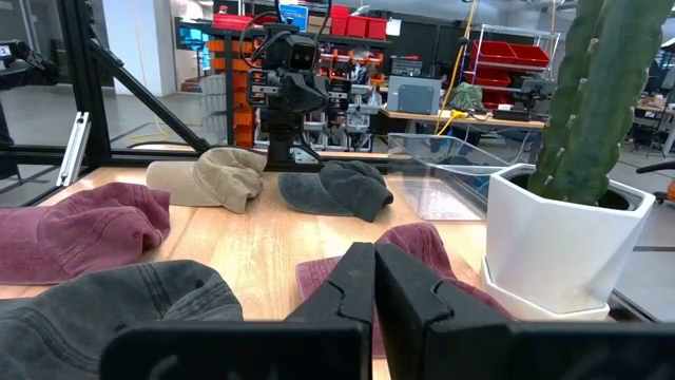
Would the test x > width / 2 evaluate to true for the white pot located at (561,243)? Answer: yes
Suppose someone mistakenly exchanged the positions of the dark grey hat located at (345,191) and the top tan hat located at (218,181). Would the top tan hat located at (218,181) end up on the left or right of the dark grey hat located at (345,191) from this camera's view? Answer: right
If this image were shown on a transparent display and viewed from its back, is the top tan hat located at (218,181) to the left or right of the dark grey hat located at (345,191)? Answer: right
